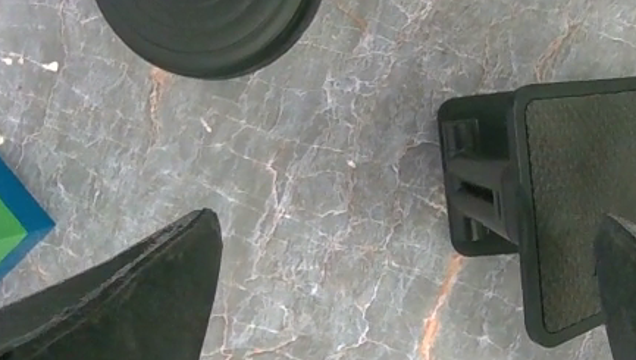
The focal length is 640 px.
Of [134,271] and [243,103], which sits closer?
[134,271]

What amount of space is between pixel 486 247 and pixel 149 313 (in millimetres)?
183

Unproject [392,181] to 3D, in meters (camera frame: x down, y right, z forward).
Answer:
(0.001, 0.035, 0.287)

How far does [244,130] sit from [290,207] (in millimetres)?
42

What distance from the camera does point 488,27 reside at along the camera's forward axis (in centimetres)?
26.6

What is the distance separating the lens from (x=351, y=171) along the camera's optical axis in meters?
0.293

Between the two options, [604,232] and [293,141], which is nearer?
[604,232]

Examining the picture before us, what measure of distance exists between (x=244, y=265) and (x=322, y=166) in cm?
6.2

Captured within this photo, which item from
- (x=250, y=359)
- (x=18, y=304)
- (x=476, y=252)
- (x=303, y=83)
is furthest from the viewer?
(x=250, y=359)

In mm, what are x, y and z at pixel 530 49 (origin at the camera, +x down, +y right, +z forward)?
(-56, 92, 262)

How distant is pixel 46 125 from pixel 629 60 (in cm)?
27.8

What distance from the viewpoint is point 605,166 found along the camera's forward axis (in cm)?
16.7

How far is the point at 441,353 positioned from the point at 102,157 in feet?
0.619

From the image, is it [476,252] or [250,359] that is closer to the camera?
[476,252]

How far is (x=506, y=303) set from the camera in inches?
10.98

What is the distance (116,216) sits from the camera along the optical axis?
0.331 meters

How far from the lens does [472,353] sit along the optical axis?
286mm

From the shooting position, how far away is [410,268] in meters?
0.290

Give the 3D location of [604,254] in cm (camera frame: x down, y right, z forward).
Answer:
(1.7, 6.3, 13.3)

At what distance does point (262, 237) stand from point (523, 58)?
0.480ft

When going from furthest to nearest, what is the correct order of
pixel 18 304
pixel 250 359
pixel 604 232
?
pixel 250 359 → pixel 604 232 → pixel 18 304

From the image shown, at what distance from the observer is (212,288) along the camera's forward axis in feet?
0.488

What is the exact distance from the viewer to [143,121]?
321mm
